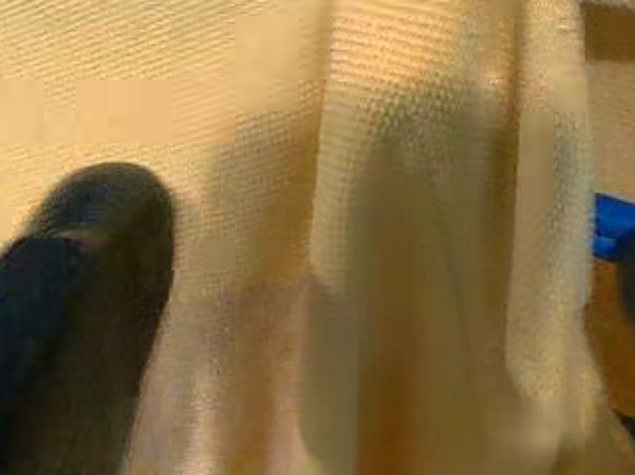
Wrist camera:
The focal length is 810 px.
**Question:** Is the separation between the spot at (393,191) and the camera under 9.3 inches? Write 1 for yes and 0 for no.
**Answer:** 1

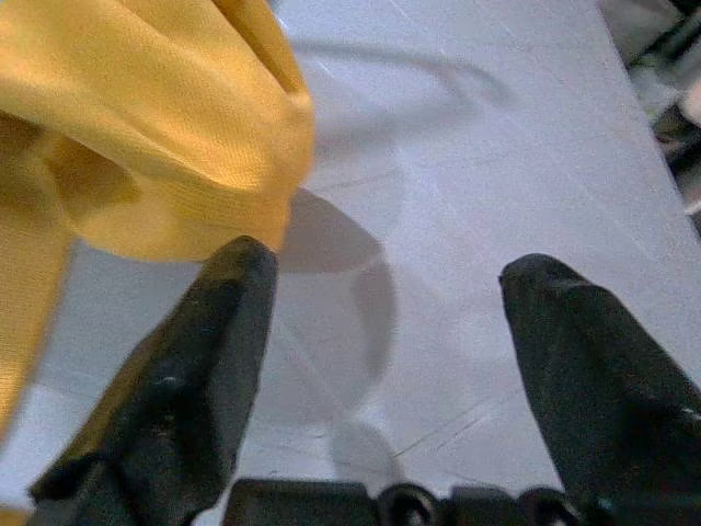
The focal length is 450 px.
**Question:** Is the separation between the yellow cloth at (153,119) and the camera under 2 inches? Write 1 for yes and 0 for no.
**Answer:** 0

